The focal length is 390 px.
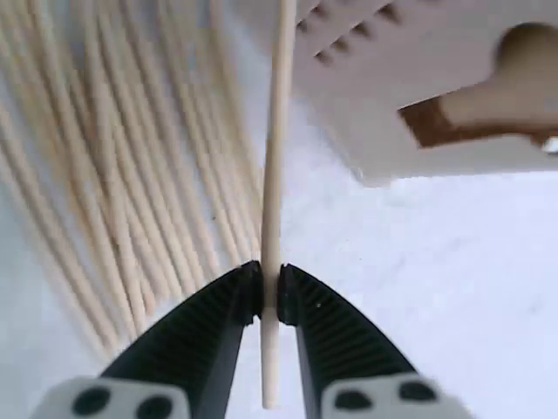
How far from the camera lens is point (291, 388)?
236 millimetres

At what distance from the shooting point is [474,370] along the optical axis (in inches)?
11.97

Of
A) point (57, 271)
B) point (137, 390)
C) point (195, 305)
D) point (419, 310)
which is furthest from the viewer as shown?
point (419, 310)

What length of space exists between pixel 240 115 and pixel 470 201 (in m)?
0.196

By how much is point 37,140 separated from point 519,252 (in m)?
0.355

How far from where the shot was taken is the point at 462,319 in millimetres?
300

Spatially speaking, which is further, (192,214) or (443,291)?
(443,291)

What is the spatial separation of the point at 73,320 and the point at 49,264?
29 millimetres

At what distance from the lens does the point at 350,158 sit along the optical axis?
25.5cm

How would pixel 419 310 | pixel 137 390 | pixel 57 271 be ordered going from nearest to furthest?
1. pixel 137 390
2. pixel 57 271
3. pixel 419 310

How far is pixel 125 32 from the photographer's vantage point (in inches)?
7.91

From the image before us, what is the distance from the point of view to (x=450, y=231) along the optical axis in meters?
0.297

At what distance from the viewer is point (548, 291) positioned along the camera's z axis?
349 mm

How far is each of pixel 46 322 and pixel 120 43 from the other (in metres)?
0.139

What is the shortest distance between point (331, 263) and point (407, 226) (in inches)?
2.67

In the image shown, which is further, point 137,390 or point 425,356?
point 425,356

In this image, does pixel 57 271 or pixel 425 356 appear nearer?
pixel 57 271

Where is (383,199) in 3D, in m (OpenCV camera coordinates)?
(0.074, -0.002, 0.268)

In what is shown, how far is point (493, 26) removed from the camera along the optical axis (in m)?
0.118

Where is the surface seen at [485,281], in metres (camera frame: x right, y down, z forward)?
(0.166, 0.062, 0.313)

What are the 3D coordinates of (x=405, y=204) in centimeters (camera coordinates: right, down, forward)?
(9.2, 0.2, 27.7)

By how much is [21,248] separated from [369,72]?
0.176 metres

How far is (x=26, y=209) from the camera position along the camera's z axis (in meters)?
0.184
